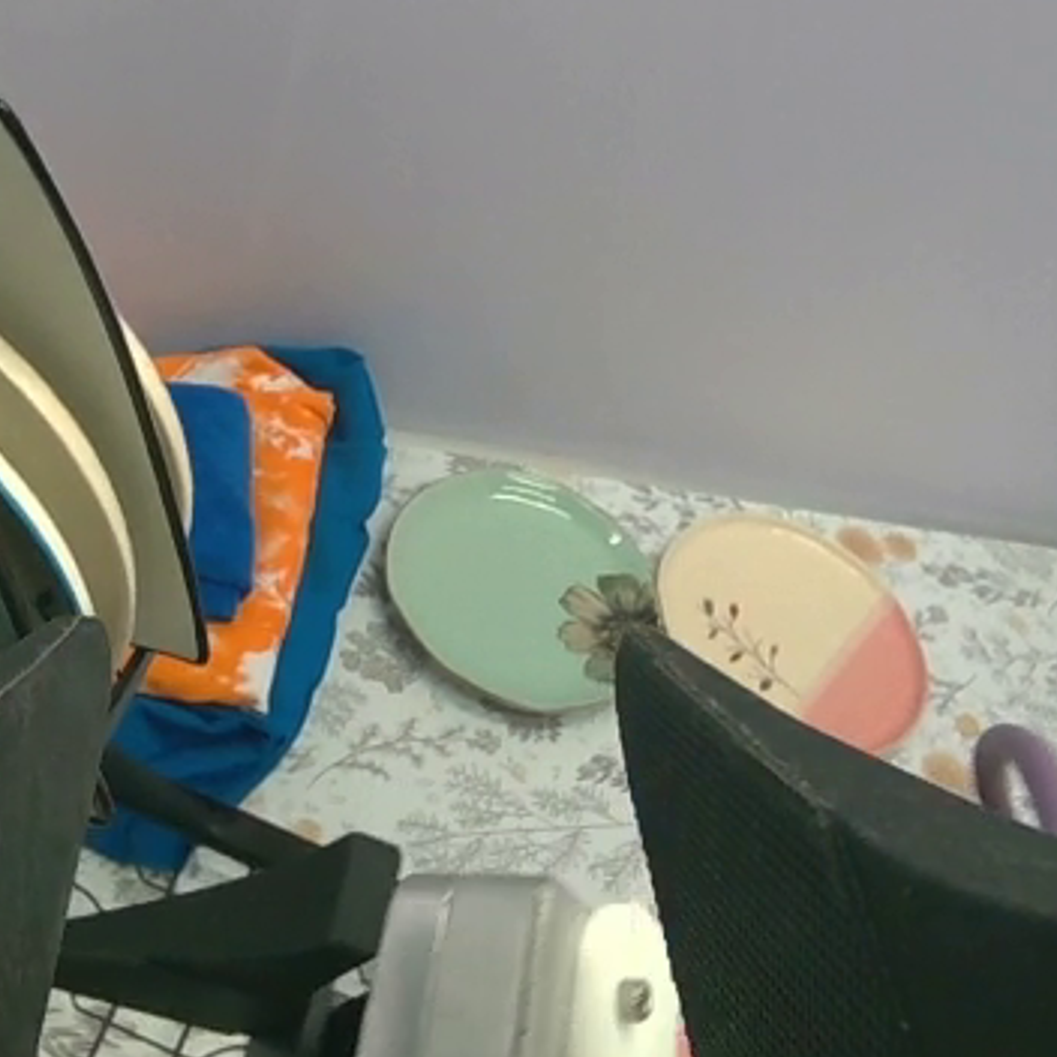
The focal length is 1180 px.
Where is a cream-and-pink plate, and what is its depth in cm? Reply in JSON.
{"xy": [764, 599], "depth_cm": 87.0}
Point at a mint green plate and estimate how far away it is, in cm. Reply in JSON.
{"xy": [517, 584], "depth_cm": 81.9}
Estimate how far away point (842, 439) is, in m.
0.922
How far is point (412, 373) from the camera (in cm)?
86.7
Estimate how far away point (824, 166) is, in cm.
73.6
